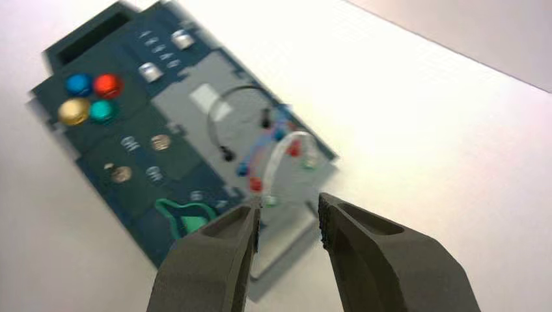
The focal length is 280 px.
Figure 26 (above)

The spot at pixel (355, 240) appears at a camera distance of 0.095 m.
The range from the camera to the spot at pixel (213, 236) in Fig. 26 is 0.089 m.
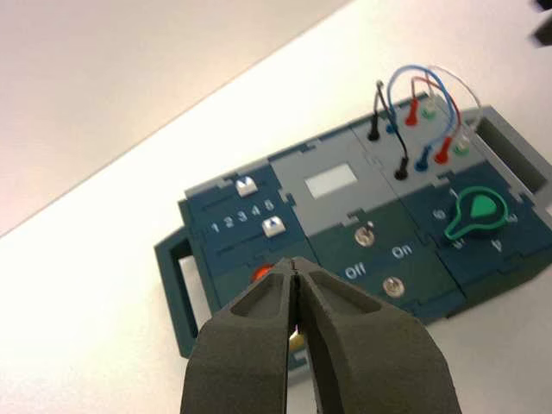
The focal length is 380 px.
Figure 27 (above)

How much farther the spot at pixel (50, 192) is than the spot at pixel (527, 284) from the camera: 0.120 m.
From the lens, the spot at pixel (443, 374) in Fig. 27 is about 0.071 m away.
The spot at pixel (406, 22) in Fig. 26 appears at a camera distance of 0.350 m.
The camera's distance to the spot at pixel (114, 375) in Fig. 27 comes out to 0.402 m.
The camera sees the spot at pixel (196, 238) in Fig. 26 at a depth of 0.086 m.
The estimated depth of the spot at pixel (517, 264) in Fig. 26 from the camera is 0.279 m.
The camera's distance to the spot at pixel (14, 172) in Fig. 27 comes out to 0.465 m.
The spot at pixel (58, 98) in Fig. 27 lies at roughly 0.442 m from the camera.
